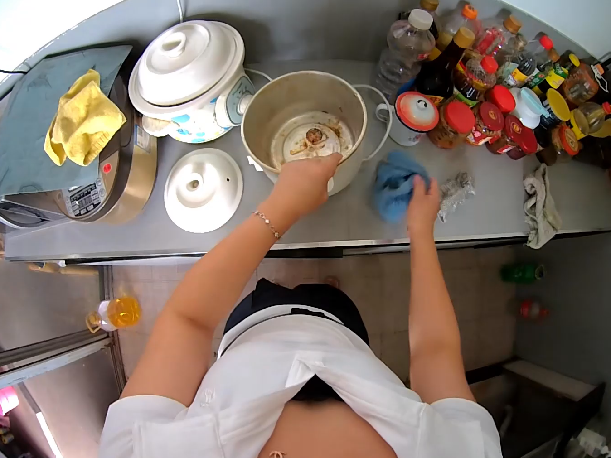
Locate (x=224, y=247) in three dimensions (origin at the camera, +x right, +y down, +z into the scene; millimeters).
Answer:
(-98, 22, 331)

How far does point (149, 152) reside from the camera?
0.490m

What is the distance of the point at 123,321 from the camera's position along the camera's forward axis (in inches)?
48.34

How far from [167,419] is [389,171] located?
0.481 m

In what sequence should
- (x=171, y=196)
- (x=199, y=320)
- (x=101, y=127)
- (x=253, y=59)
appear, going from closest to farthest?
(x=199, y=320) → (x=101, y=127) → (x=171, y=196) → (x=253, y=59)

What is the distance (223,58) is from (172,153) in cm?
26.1

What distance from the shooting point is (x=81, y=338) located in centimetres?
103.6

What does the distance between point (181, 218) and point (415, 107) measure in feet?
1.744

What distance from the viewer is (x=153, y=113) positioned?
430 millimetres

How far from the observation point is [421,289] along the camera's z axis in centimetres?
40.4

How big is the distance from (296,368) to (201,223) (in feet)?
1.326

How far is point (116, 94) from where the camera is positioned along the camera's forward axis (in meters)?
0.387

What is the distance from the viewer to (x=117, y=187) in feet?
1.358

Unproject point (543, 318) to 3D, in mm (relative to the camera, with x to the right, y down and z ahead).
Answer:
(1334, 488, 1080)

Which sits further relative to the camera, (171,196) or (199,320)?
(171,196)

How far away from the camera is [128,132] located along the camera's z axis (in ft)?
1.348

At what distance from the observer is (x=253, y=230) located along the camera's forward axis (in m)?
0.342

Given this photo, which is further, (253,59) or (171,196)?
(253,59)

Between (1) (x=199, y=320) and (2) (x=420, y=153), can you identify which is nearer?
(1) (x=199, y=320)

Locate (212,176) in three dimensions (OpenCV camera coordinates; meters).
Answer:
(-0.188, -0.107, 0.536)

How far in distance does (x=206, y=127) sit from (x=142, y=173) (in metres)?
0.156

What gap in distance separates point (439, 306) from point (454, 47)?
47.5 cm

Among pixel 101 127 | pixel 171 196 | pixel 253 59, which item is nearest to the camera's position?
pixel 101 127
